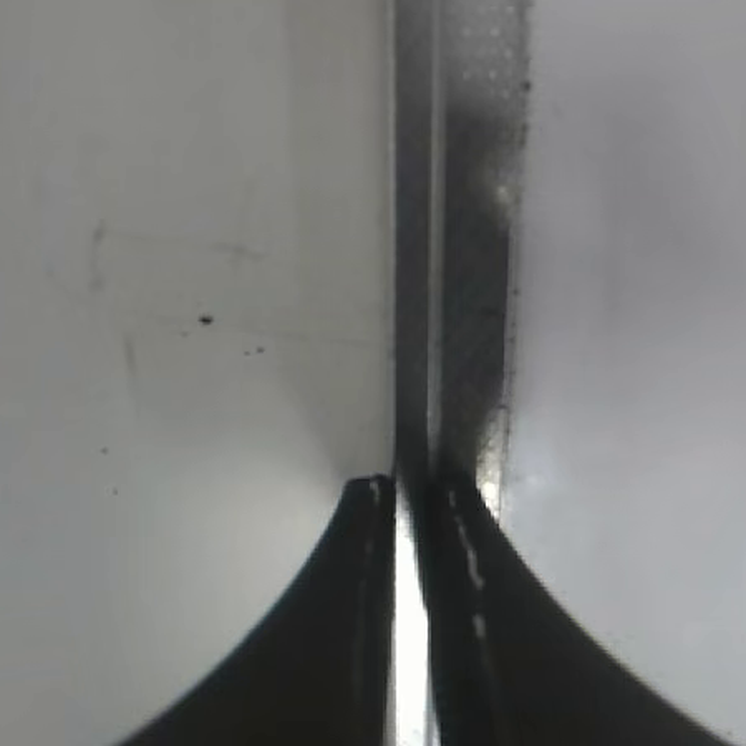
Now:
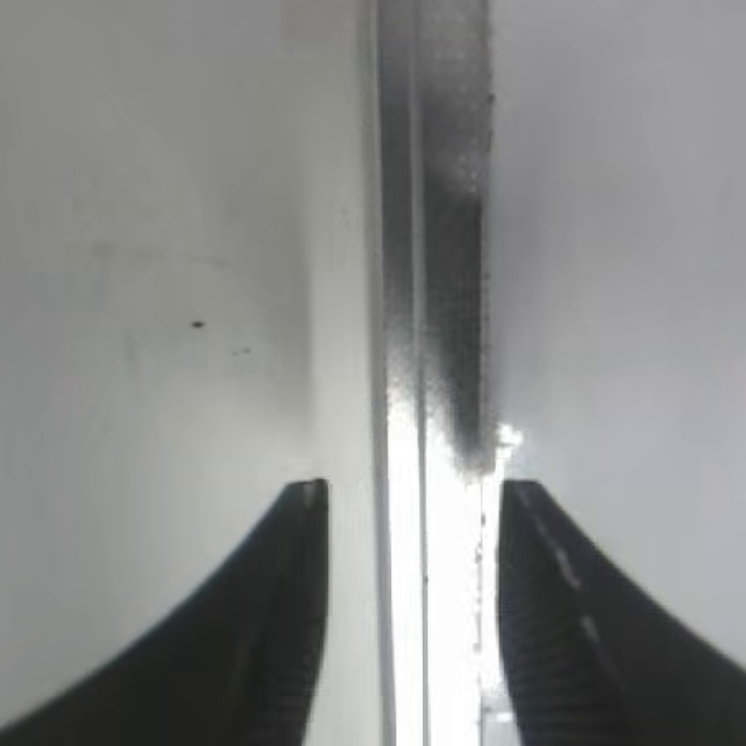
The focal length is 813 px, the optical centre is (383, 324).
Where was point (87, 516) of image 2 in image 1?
[66, 532]
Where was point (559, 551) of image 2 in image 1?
on the gripper
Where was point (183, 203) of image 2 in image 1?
[168, 181]
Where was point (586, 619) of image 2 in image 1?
on the gripper
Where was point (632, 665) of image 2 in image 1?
on the gripper
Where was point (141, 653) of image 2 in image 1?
on the gripper
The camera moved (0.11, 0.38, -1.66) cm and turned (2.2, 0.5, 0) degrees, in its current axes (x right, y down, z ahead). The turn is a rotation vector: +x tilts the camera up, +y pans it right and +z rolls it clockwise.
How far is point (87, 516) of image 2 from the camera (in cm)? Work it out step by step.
Same point in image 1: (66, 532)
Lens distortion: small
Without the rotation = (66, 532) rotated by (-2.2, -0.5, 0) degrees = (54, 566)
Disparity in y = 566 − 516 = 50 px
Pixels from centre = 566 − 324 = 242 px
Depth = (focal length × move down − pixels from centre × move ahead) / disparity = (813 × 0.38 − 242 × (-1.66)) / 50 = (308.94 − (-401.72)) / 50 = 710.66 / 50 = 14.2 cm
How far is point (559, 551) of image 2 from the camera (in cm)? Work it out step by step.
Same point in image 1: it moves with the camera, so can't triangulate
Depth ≈ 9.4 cm
